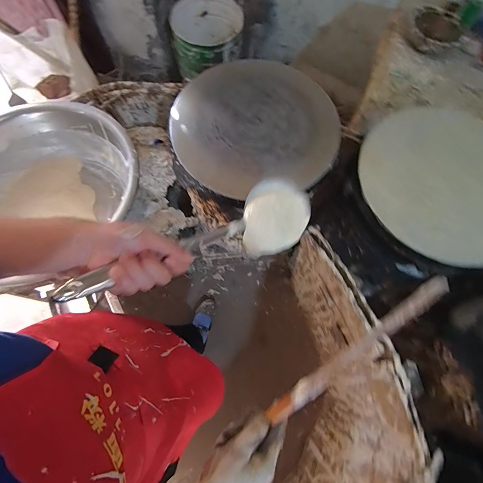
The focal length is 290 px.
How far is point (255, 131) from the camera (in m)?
0.642
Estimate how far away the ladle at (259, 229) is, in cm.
38.4
